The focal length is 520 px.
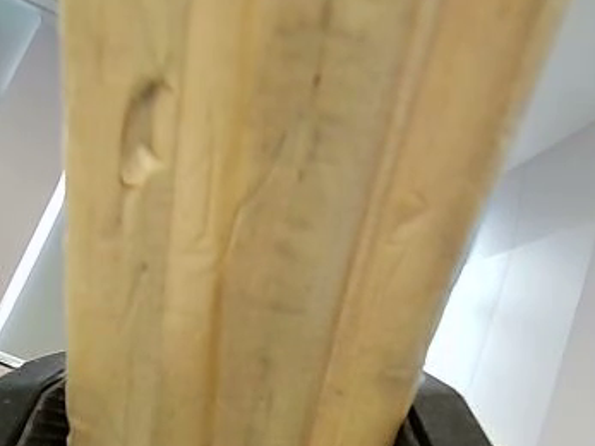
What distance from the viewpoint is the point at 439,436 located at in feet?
0.21

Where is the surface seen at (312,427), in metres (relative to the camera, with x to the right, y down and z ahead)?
(0.002, 0.026, 0.063)

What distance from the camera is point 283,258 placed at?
0.06 m

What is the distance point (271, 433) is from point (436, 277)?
2.7cm

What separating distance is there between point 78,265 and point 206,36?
2.8cm

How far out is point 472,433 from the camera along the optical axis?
0.07m

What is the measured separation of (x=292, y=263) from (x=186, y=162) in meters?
0.02

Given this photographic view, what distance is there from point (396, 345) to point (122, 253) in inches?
1.34

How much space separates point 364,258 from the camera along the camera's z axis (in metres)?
0.06

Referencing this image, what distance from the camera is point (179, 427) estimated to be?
0.196 ft

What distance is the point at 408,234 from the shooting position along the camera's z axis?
0.199 ft

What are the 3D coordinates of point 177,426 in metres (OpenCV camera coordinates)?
(-0.015, 0.025, 0.060)

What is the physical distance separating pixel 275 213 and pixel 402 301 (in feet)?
0.06

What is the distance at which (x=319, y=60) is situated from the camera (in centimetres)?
5.6

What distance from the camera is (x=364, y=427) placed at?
0.211ft

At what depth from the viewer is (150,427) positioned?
6.0 centimetres

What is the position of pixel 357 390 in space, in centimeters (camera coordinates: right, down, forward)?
(0.7, 2.0, 6.3)
